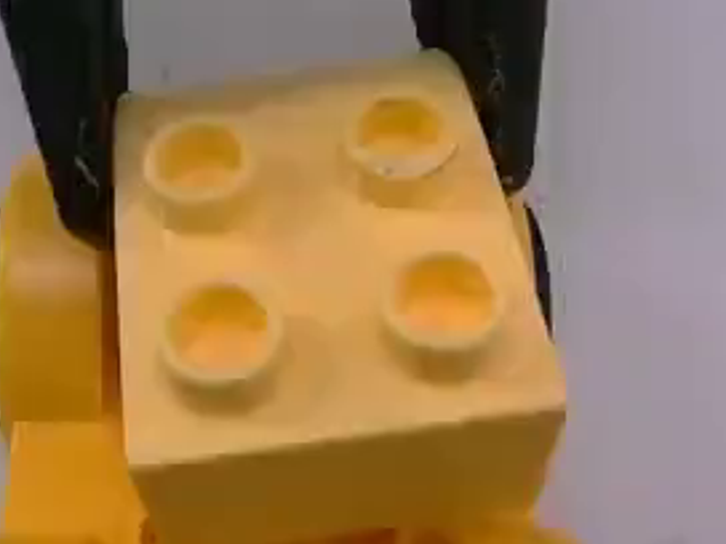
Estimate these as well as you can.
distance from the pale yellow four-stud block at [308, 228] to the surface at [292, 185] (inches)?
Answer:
Approximately 0.2 inches.
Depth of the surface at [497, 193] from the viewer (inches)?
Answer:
About 3.4 inches from the camera.
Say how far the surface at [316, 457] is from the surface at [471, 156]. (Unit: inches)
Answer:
About 1.1 inches apart.
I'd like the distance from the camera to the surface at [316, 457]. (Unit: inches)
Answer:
The surface at [316, 457] sits about 3.1 inches away.
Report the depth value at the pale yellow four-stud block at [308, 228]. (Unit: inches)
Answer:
Approximately 3.4 inches.
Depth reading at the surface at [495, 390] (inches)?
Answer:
Around 3.1 inches.
